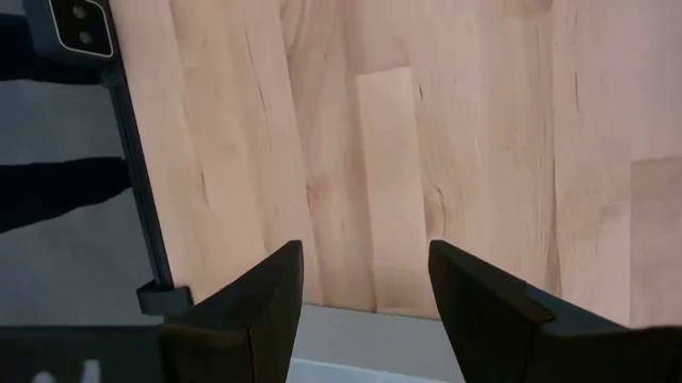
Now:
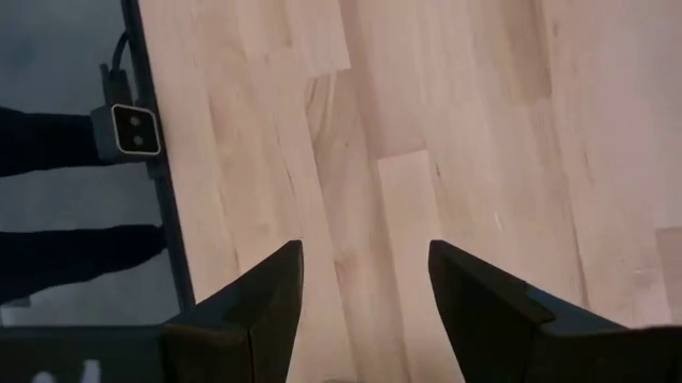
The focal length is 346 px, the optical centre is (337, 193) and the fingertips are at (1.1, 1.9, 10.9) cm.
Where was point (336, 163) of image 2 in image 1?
[313, 76]
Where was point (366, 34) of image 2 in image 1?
out of view
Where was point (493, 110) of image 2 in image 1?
[486, 22]
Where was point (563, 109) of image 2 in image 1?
[561, 24]
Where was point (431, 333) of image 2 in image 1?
[401, 264]
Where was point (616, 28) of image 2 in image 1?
out of view
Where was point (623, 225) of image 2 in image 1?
[602, 156]
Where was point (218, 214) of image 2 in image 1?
[182, 130]
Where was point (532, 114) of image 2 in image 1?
[527, 28]
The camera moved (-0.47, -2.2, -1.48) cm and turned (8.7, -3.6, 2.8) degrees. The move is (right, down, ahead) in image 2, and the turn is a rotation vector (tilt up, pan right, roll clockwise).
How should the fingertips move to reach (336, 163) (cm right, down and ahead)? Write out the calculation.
Match in image 1: (313, 76)
Lens distortion: small
Corrected for the turn = (313, 76) rotated by (-8.7, 3.6, -2.8) degrees = (331, 133)
Shift in y = 133 - 163 = -30 px
Pixels from centre = 133 - 193 = -60 px
Depth = (focal length × move down - pixels from centre × move ahead) / shift = (346 × (-2.2) - (-60) × (-1.48)) / (-30) = (-761.2 - 88.8) / (-30) = -850 / (-30) = 28.3 cm
Right of the camera = (x - centre x) × depth / focal length = (336 - 337) × 28.3 / 346 = -0.1 cm
Down from the camera = (y - centre y) × depth / focal length = (163 - 193) × 28.3 / 346 = -2.5 cm
From the fingertips = (right, down, depth) - fingertips = (-0.1, -2.5, 28.3) - (1.1, 1.9, 10.9) = (-1.2, -4.4, 17.4) cm
If I closed now, would that point be between the fingertips? no
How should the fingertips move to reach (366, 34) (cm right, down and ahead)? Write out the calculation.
Match in image 1: out of view, so can't triangulate
Estimated depth ≈ 27.8 cm
Right of the camera = (x - centre x) × depth / focal length = (366 - 337) × 27.8 / 346 = 2.3 cm
Down from the camera = (y - centre y) × depth / focal length = (34 - 193) × 27.8 / 346 = -12.8 cm
From the fingertips = (right, down, depth) - fingertips = (2.3, -12.8, 27.8) - (1.1, 1.9, 10.9) = (1.2, -14.7, 16.9) cm
If I closed now, would that point be between the fingertips? no
